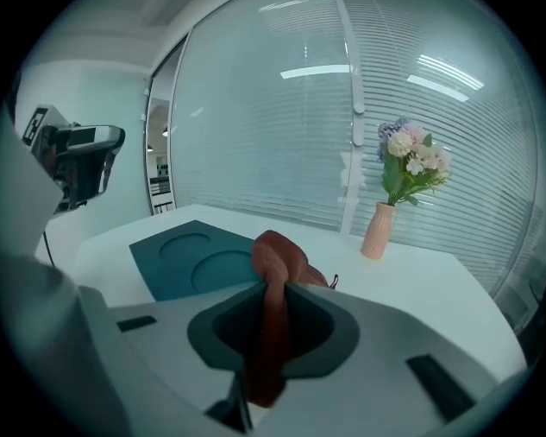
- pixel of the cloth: (277,281)
